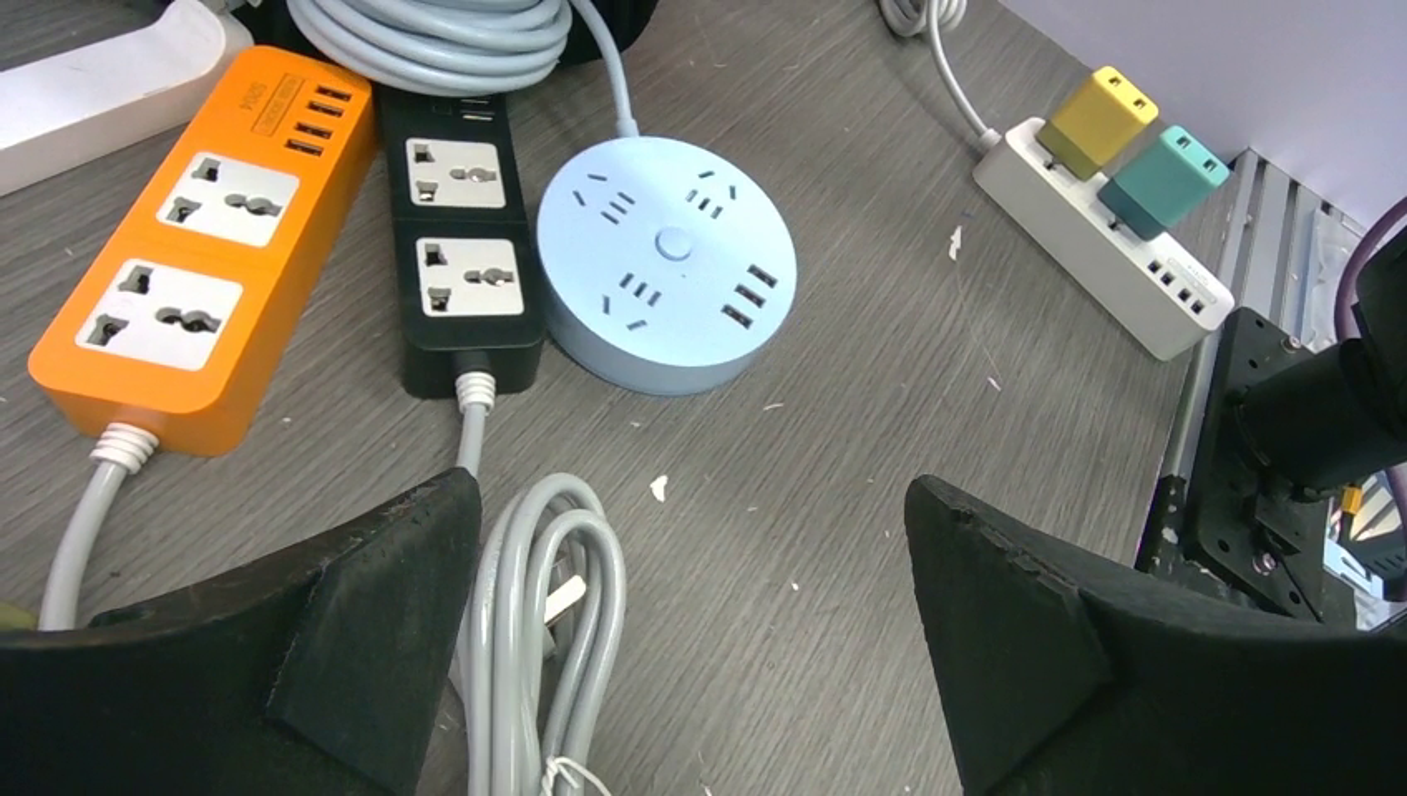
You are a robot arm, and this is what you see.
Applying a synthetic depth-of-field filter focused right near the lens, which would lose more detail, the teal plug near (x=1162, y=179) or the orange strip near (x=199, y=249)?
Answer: the teal plug
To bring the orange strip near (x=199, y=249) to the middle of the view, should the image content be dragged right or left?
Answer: right
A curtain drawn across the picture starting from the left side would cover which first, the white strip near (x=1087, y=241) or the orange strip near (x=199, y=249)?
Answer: the orange strip
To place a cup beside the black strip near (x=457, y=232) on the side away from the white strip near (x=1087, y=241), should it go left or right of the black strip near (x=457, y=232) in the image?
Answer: left
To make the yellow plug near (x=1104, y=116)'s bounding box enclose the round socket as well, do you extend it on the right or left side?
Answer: left
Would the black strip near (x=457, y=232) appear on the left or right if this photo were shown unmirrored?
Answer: left
